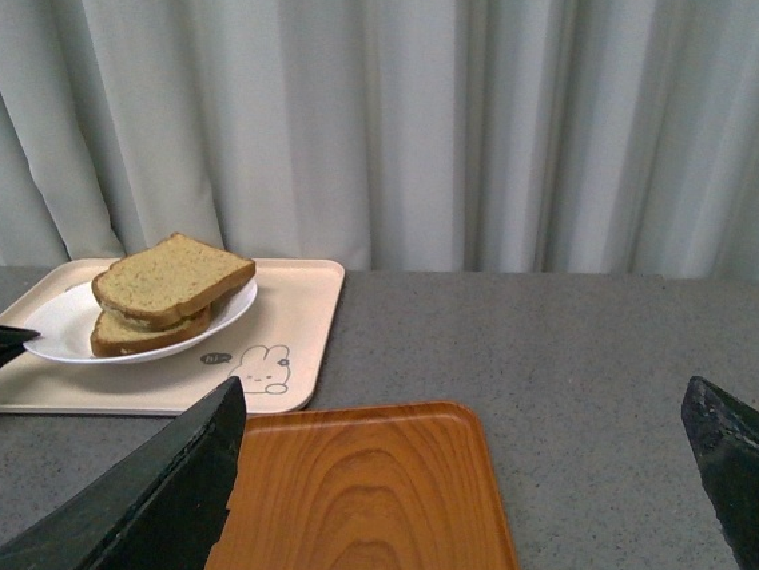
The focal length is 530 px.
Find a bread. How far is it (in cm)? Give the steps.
Location: (158, 287)
Opposite edges: (107, 312), (227, 251)
Size in the image = sqrt((227 - 107)**2 + (312 - 251)**2) = 135 px
Physical size ~ 12.9 cm
Depth = focal length * physical size / size in the image = 530 * 12.9 / 135 = 50.6 cm
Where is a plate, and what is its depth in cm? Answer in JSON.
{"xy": [66, 320], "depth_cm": 59.1}
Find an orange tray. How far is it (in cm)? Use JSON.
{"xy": [380, 494], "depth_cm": 40.6}
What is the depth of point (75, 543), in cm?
6.1
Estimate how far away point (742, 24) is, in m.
0.554
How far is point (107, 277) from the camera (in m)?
0.529
